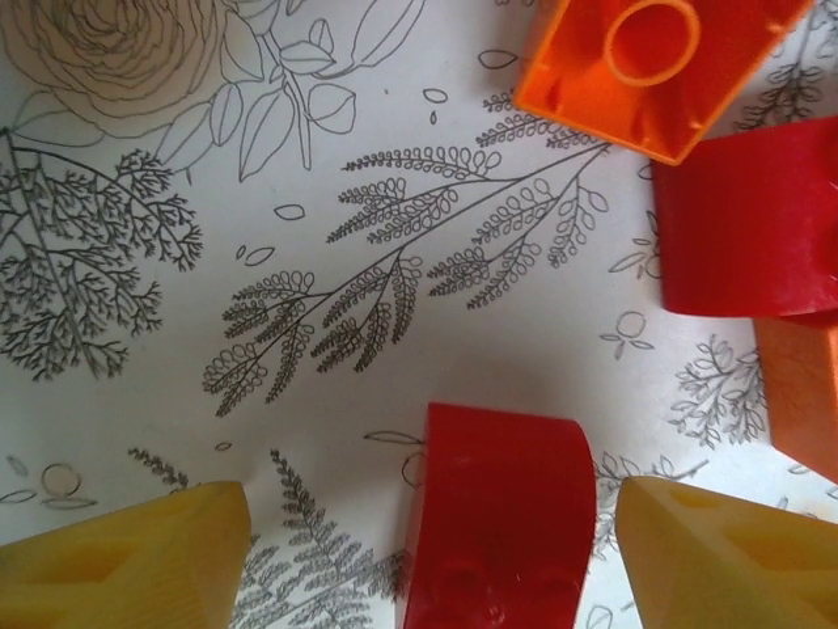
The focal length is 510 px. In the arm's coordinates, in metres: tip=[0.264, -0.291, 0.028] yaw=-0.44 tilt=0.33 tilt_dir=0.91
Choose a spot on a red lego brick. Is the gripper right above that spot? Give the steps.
Red lego brick: at (496, 524)
Going straight down, the gripper lands at: (433, 502)
Error right in the picture ≈ 0.011 m
Error up in the picture ≈ -0.002 m
Picture right, in the arm's axes = (cos(yaw), sin(yaw)) = (cos(-0.44), sin(-0.44)) = (0.905, -0.426)
Picture up, in the arm's axes = (-sin(yaw), cos(yaw)) = (0.426, 0.905)
Move = error right × picture right + error up × picture up = 0.011 × (0.905, -0.426) + (-0.002) × (0.426, 0.905) = (0.009, -0.006) m
Goal = tip + move = (0.264, -0.291) + (0.009, -0.006) = (0.273, -0.297) m
Distance to move = √(0.009² + (-0.006)²) = 0.011 m
Lined up (within 0.02 m)? 0.011 < 0.02, so yes
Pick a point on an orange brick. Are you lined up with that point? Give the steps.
Orange brick: at (655, 66)
Going straight down, the gripper lands at: (433, 502)
Error right in the picture ≈ 0.036 m
Error up in the picture ≈ 0.073 m
Picture right, in the arm's axes = (cos(yaw), sin(yaw)) = (cos(-0.44), sin(-0.44)) = (0.905, -0.426)
Picture up, in the arm's axes = (-sin(yaw), cos(yaw)) = (0.426, 0.905)
Move = error right × picture right + error up × picture up = 0.036 × (0.905, -0.426) + 0.073 × (0.426, 0.905) = (0.064, 0.051) m
Goal = tip + move = (0.264, -0.291) + (0.064, 0.051) = (0.328, -0.240) m
Distance to move = √(0.064² + 0.051²) = 0.082 m
Lined up (within 0.02 m)? 0.082 ≥ 0.02, so no
